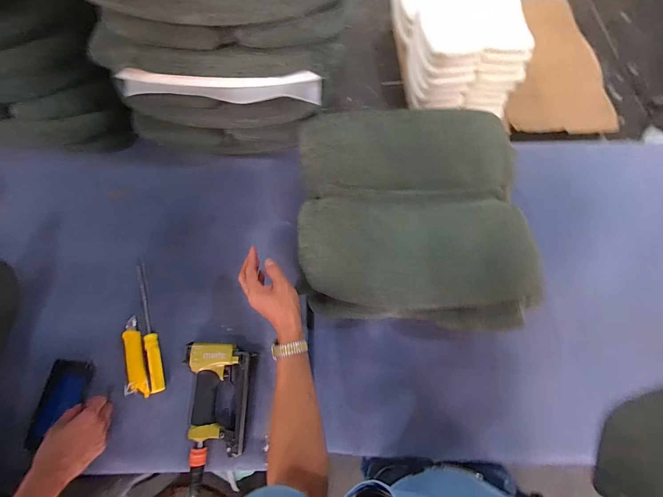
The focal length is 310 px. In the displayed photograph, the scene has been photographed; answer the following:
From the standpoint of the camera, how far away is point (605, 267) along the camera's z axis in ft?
2.54

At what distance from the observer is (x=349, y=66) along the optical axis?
200.3 cm

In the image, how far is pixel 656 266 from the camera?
0.77m

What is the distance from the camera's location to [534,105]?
168.5 cm

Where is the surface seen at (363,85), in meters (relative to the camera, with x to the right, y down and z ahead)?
(0.219, -1.123, 2.116)

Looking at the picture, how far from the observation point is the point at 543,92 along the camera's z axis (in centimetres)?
164.0

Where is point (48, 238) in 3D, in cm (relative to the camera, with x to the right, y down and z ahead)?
(-70.0, -2.4, 75.9)

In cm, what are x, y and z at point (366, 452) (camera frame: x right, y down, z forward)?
(7.0, 41.1, 61.7)

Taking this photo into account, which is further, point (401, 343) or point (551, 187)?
point (551, 187)

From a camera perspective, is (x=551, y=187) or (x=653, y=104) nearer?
(x=551, y=187)

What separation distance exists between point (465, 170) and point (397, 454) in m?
0.59

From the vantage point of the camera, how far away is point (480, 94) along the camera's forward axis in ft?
4.83

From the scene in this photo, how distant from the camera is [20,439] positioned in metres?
0.60

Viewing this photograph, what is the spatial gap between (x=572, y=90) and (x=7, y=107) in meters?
2.31

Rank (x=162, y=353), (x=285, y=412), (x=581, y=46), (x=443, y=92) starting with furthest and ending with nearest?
(x=581, y=46), (x=443, y=92), (x=162, y=353), (x=285, y=412)

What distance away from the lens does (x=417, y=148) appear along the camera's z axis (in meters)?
0.65

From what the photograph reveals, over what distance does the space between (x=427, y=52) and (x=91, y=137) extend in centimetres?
137.9

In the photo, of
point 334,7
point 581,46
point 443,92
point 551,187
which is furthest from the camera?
point 581,46

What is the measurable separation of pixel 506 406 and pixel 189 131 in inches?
37.01

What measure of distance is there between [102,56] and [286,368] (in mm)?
597

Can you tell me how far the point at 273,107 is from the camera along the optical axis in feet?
2.08

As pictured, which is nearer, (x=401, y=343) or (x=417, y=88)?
(x=401, y=343)

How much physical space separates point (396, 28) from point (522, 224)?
186.3 cm
